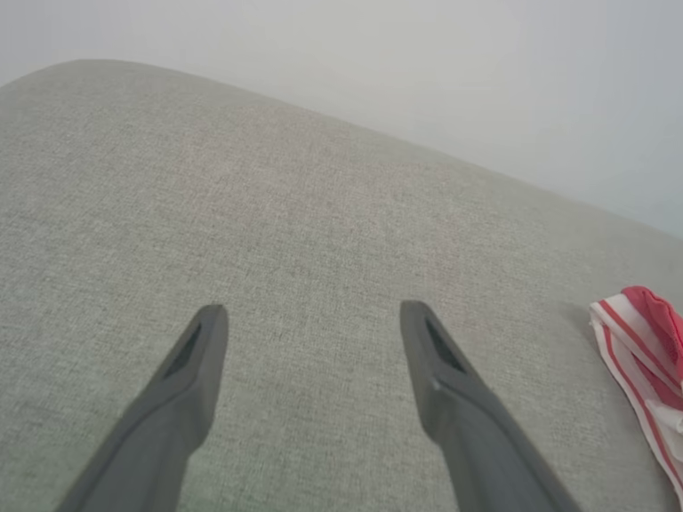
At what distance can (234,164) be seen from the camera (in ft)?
0.955

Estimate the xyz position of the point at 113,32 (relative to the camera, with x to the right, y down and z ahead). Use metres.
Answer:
(-0.314, -0.309, 0.570)

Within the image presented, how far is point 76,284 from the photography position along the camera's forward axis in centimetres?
19.6

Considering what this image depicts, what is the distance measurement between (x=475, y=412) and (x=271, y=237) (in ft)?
0.616

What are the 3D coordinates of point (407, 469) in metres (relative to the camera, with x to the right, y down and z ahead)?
(0.027, 0.087, 0.180)

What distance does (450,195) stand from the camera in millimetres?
324

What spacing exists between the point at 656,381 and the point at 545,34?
464mm

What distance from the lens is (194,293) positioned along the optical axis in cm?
20.7

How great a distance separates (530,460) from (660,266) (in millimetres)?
330

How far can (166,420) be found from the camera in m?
0.072

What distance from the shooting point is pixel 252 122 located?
340 millimetres

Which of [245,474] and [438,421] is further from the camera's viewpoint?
[245,474]

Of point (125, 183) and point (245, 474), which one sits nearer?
point (245, 474)

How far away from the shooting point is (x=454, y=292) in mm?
252

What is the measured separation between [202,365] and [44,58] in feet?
2.418

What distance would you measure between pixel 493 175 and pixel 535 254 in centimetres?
9.6

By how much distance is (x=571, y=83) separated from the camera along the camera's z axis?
0.572 metres

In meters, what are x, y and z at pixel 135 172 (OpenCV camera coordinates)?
(-0.127, -0.051, 0.260)

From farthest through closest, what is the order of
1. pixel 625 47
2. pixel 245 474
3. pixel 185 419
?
pixel 625 47, pixel 245 474, pixel 185 419

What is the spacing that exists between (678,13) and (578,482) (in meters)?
0.580

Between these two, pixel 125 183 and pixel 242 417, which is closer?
pixel 242 417

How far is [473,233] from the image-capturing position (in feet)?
0.968

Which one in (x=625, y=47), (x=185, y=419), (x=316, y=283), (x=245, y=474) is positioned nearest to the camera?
(x=185, y=419)
